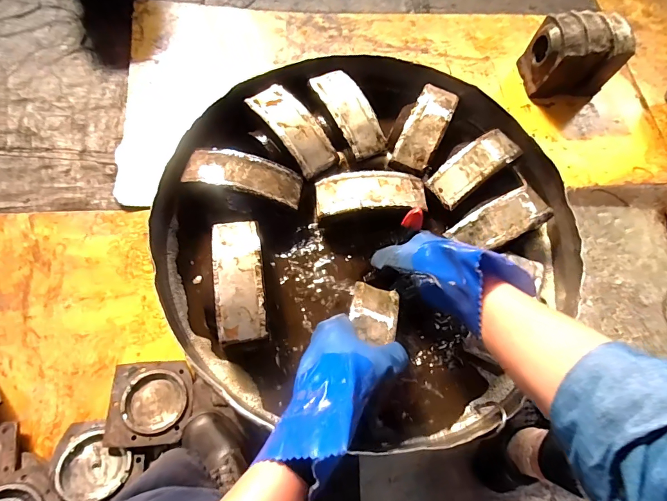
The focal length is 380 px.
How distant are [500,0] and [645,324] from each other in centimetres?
112.9

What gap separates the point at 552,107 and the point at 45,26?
1.559 m

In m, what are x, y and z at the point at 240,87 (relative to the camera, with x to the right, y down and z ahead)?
(-0.140, -0.244, 0.565)

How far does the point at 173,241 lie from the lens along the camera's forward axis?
21.29 inches

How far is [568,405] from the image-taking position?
282 mm

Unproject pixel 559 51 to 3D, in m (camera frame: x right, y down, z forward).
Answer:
(0.594, -0.524, 0.996)

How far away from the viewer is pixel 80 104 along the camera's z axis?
1.065m

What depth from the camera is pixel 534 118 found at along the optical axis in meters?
1.083

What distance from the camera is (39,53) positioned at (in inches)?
44.22

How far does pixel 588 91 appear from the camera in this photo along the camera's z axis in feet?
3.568

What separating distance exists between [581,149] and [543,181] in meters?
0.633

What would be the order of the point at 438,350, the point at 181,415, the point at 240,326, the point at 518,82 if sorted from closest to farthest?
the point at 240,326 → the point at 438,350 → the point at 181,415 → the point at 518,82

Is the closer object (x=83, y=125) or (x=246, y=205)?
(x=246, y=205)

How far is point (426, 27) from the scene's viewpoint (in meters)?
1.222

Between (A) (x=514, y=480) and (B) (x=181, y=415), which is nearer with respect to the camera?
(A) (x=514, y=480)

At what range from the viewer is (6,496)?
0.639m

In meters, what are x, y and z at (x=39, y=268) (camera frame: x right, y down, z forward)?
(-0.687, 0.043, 0.882)

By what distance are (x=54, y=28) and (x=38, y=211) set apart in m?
0.637

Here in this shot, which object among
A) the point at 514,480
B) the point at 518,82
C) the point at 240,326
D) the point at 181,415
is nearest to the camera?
the point at 240,326

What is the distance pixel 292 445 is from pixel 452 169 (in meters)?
0.430

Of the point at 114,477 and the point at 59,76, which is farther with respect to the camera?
the point at 59,76

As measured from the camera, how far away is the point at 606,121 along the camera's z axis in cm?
110.0

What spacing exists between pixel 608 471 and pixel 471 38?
129.5cm
